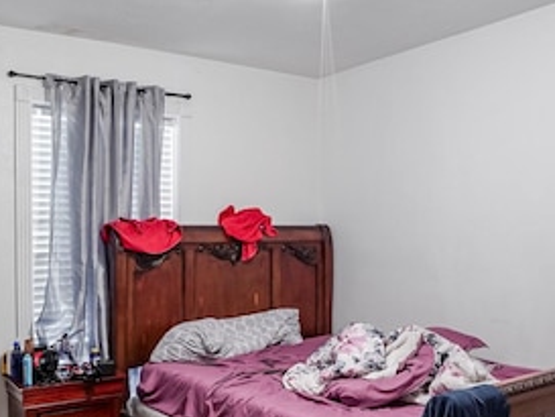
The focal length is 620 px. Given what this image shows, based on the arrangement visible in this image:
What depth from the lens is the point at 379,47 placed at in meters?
4.19

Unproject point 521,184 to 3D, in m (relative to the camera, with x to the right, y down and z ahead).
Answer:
(1.34, -0.12, 3.53)

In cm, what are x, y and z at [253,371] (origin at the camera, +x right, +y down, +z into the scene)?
(-13, 89, 331)

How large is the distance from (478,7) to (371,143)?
125 cm

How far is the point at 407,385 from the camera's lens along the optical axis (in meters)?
2.75

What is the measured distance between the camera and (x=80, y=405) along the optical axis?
323cm

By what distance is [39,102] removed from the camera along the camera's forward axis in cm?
367

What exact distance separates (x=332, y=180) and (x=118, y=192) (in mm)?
1700

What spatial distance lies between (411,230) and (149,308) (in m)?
1.75

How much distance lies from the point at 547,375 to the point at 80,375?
2.38 meters

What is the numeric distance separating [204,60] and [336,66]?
97 centimetres

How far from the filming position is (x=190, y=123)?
168 inches

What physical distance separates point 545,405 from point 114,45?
3187 mm

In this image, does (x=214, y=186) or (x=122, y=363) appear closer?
(x=122, y=363)

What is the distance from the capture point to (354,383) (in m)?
2.83

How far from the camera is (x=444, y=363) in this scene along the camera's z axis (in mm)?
2979

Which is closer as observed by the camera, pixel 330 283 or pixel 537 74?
pixel 537 74

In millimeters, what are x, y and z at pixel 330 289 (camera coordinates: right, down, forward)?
(390, 619, 4662)

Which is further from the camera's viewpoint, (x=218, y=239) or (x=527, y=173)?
(x=218, y=239)

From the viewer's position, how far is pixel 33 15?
3430mm

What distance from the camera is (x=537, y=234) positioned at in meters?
3.44
